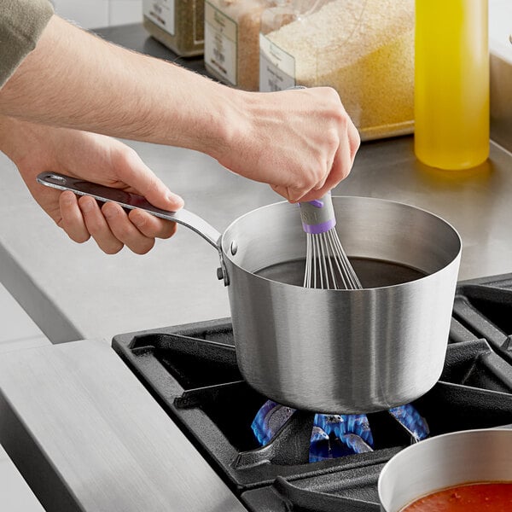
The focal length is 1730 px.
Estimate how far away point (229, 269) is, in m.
1.231
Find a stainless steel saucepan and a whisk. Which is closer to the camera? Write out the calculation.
Stainless steel saucepan: pixel (331, 322), depth: about 118.7 cm
Whisk: pixel (325, 248), depth: about 132.7 cm
Depths: 118.7 < 132.7
Closer to the camera: stainless steel saucepan
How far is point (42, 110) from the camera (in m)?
1.191
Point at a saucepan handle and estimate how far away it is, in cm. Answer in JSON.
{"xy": [131, 203], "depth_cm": 133.2}
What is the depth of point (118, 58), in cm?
121.6
